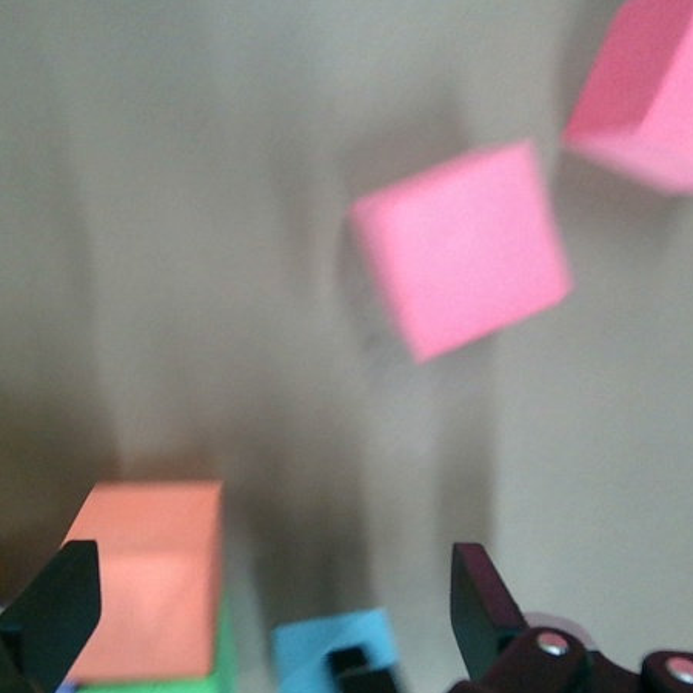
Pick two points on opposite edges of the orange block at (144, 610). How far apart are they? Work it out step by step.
Real span: about 8.6 cm
Opposite edges: (143, 483), (145, 680)
Apparent span = sqrt((145 - 143)^2 + (680 - 483)^2) = 197 px
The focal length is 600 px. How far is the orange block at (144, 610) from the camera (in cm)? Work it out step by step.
Distance = focal length * real span / apparent span = 600 * 8.6 / 197 = 26.2 cm
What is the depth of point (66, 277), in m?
0.26
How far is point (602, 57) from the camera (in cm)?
25.2
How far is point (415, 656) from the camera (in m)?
0.33
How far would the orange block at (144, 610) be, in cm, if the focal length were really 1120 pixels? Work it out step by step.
Distance = focal length * real span / apparent span = 1120 * 8.6 / 197 = 48.9 cm
